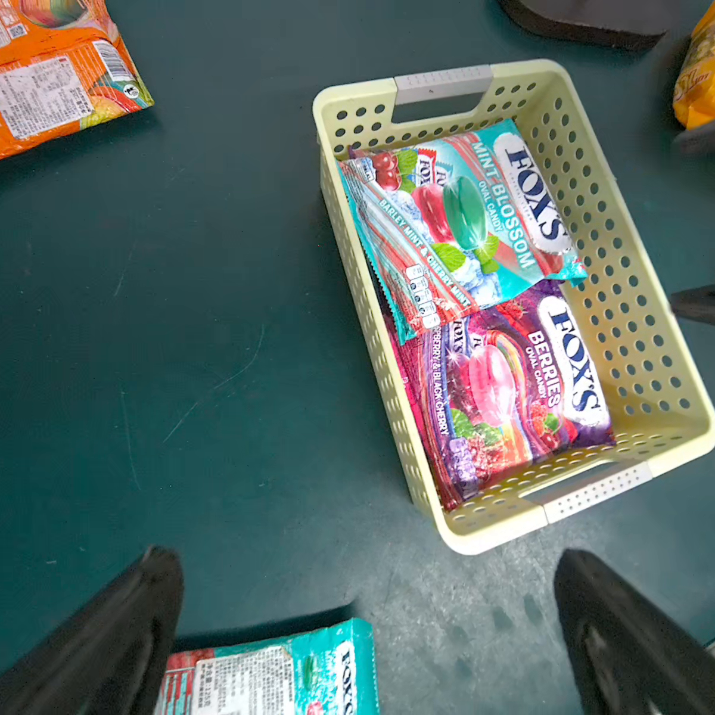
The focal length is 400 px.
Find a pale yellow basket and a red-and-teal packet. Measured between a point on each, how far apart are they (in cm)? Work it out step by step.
Pale yellow basket: at (667, 428), depth ≈ 29.3 cm
Red-and-teal packet: at (465, 234), depth ≈ 28.7 cm
Difference in the image plane ≈ 19.9 cm
Depth difference = 29.3 - 28.7 = 0.6 cm
Distance = √(difference in the image plane² + depth difference²) = √(19.9² + 0.6²) = 19.9 cm
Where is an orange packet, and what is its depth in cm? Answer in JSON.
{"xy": [3, 75], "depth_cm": 29.5}
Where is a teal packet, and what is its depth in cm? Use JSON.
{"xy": [310, 674], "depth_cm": 25.1}
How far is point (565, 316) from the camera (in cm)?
30.2
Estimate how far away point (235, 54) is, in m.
0.360
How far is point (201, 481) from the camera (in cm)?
28.3
